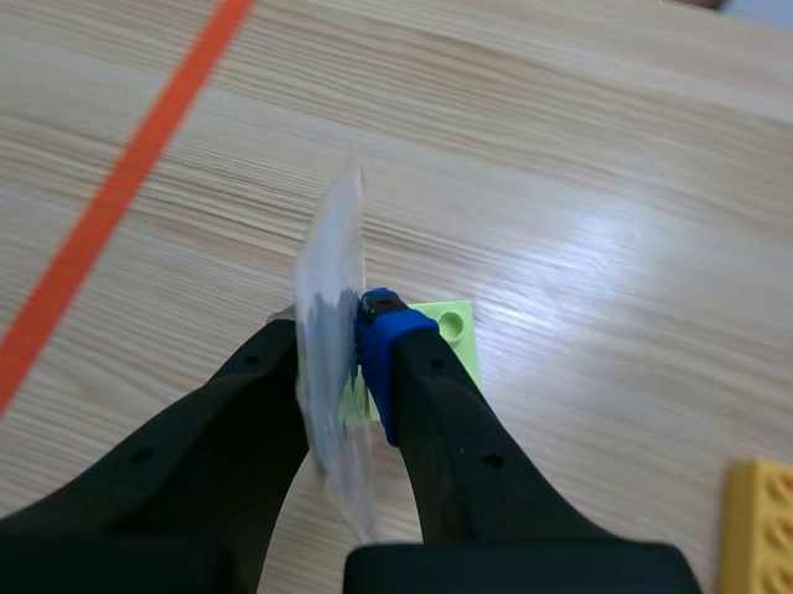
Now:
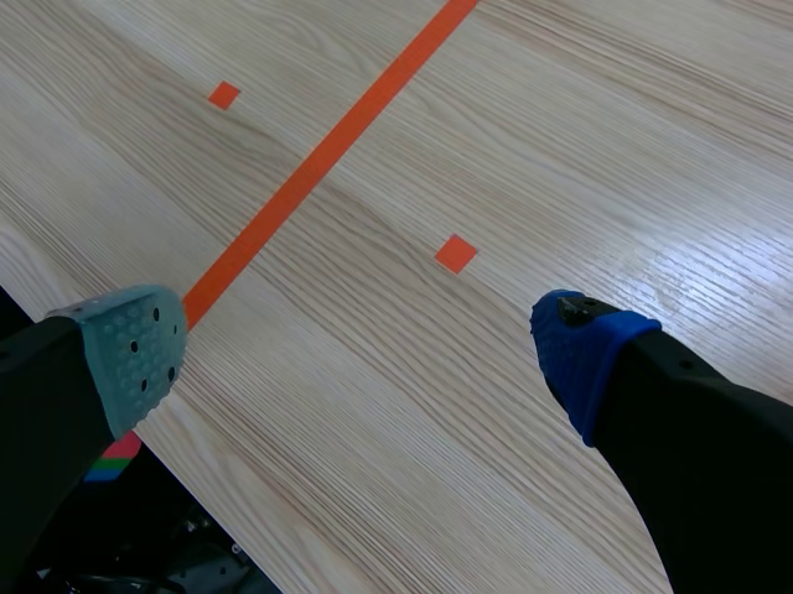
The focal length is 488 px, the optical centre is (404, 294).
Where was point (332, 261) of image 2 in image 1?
out of view
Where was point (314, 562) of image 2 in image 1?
out of view
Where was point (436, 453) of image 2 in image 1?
out of view
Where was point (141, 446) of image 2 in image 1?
out of view
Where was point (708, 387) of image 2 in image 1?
on the gripper
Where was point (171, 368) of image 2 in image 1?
on the gripper
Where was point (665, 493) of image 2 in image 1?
on the gripper
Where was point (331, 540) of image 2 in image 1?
out of view
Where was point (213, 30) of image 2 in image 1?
out of view
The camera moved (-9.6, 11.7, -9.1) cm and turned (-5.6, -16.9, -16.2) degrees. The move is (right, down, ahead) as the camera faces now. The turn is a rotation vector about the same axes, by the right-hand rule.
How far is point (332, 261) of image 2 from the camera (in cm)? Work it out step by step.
Same point in image 1: out of view, so can't triangulate
Depth ≈ 31.4 cm
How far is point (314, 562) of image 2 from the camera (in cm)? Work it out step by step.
Same point in image 1: out of view, so can't triangulate
Depth ≈ 26.7 cm
